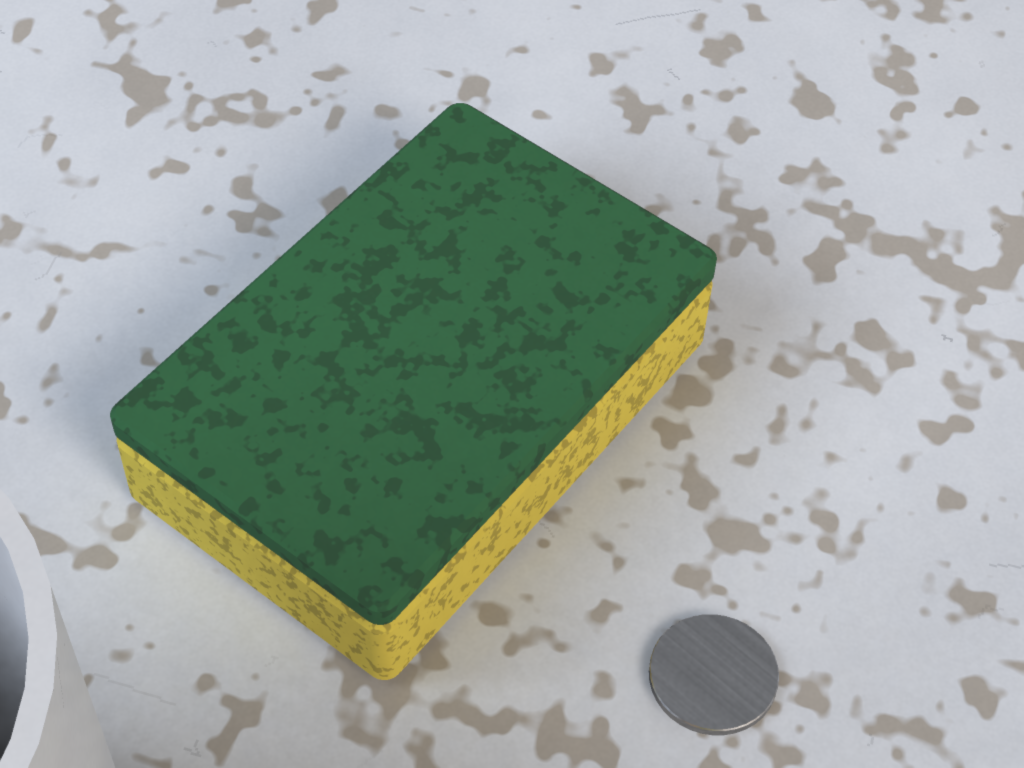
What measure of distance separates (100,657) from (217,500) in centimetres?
3.5

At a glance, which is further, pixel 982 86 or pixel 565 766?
pixel 982 86

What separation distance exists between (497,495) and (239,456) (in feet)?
0.134

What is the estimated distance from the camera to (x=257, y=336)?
313mm

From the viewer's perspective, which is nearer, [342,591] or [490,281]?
[342,591]

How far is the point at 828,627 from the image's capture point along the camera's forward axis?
31.3cm

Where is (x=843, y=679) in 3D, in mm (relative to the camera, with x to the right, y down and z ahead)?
(53, 48, 307)

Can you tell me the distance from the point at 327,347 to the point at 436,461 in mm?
29

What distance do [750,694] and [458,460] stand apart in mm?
60

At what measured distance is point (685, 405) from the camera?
338 mm

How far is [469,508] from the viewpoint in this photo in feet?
0.967

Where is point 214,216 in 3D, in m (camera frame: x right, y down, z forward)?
(-0.056, -0.032, 0.361)

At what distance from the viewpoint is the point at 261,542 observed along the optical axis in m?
0.296

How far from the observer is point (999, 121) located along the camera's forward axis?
1.245 ft

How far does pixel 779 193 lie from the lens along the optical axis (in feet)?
1.205

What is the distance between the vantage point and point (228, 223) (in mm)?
360

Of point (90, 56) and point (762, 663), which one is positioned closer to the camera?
point (762, 663)
